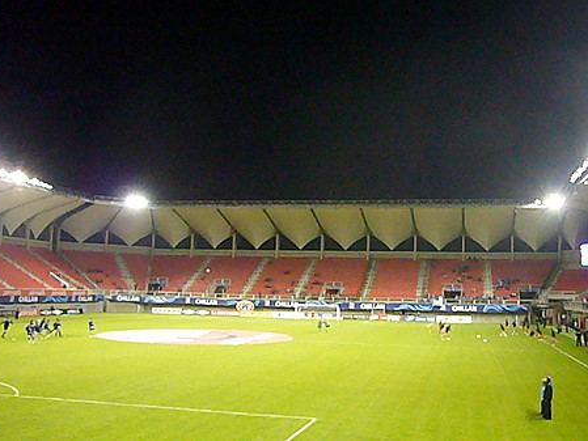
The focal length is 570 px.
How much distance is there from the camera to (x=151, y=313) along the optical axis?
247 ft

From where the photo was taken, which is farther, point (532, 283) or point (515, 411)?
point (532, 283)

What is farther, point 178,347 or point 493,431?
point 178,347

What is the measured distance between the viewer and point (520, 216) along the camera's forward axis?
6987 cm

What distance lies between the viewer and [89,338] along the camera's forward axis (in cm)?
3865

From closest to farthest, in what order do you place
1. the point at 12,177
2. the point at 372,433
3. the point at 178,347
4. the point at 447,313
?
the point at 372,433, the point at 178,347, the point at 12,177, the point at 447,313

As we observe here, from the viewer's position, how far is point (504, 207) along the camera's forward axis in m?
65.9

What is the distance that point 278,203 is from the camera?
71.9 meters

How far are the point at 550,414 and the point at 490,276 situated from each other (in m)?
57.9

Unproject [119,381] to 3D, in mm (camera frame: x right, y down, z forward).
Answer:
(-6433, 5975, 21803)

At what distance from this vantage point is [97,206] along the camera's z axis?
251 feet

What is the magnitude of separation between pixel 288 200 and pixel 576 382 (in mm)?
51415

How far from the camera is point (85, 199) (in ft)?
230

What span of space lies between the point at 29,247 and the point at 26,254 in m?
2.77

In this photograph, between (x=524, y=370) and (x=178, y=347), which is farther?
(x=178, y=347)

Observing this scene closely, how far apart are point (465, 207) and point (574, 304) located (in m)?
17.4

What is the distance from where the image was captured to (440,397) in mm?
19623

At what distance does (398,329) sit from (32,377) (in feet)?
120

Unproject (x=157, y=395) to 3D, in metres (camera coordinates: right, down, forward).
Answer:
(-4.43, 5.74, 19.13)

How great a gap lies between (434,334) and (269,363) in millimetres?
23528

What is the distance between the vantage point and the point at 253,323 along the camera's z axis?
56.9 m

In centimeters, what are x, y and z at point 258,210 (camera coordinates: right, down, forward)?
(-459, -138, 7615)

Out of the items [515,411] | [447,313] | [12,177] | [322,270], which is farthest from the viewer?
[322,270]
